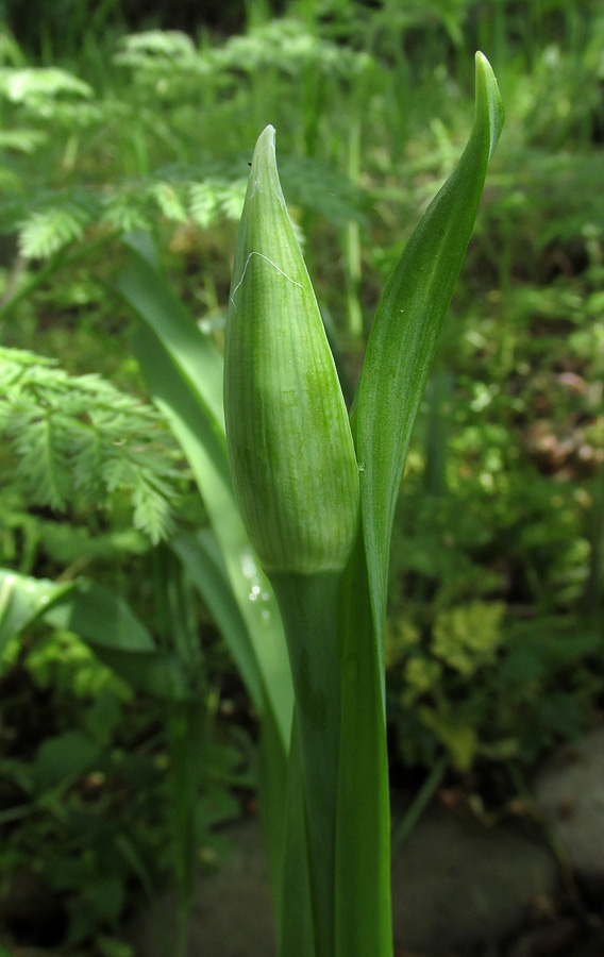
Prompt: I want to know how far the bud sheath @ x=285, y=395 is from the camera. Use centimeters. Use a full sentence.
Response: Relative to the camera, the bud sheath @ x=285, y=395 sits at a depth of 13.7 centimeters.

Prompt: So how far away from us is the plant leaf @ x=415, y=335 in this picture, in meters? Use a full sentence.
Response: Along the camera's viewing axis, the plant leaf @ x=415, y=335 is 0.150 meters out.

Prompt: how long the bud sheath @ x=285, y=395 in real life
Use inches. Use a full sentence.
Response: The estimate for the length of the bud sheath @ x=285, y=395 is 2.2 inches.

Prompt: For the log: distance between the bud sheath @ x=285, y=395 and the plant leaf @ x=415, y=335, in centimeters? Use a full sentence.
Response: Measured in 3D, the distance from the bud sheath @ x=285, y=395 to the plant leaf @ x=415, y=335 is 2.4 centimeters.

